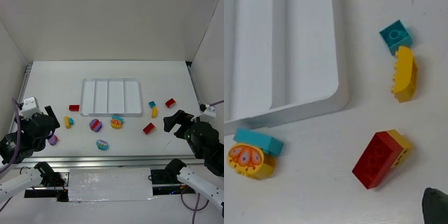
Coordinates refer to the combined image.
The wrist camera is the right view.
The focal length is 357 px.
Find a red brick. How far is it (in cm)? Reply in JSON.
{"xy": [379, 159], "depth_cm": 41.2}
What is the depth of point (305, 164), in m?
0.485
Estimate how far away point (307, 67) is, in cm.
52.2
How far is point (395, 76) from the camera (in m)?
0.436
